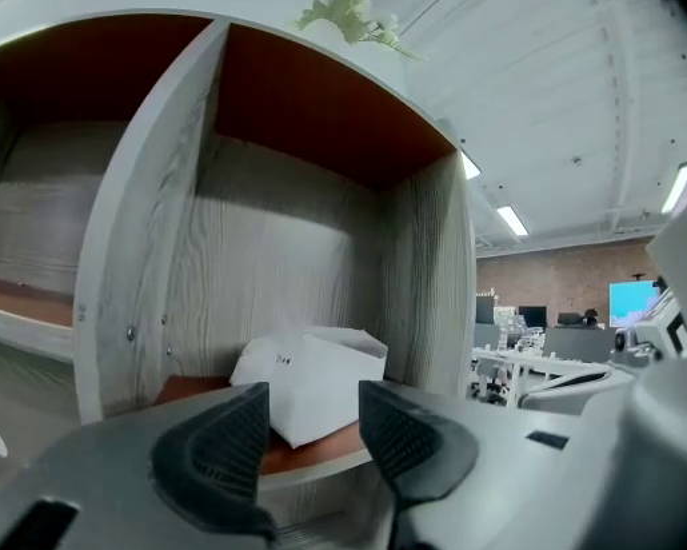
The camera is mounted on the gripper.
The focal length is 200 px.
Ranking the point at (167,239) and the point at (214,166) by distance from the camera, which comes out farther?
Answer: point at (214,166)
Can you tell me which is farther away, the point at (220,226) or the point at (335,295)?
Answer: point at (335,295)
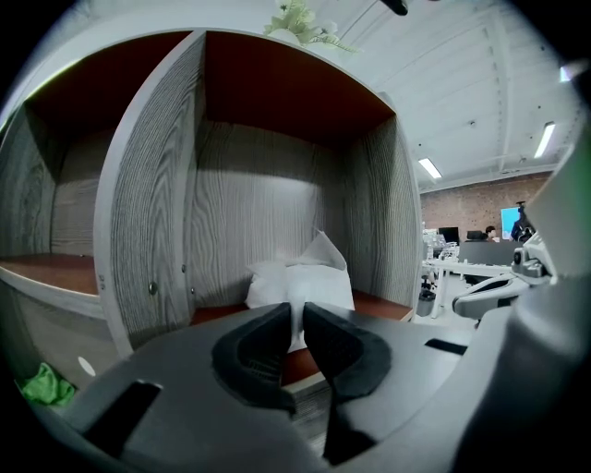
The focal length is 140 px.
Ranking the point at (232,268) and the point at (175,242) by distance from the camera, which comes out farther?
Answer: point at (232,268)
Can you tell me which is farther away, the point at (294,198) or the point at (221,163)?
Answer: point at (294,198)
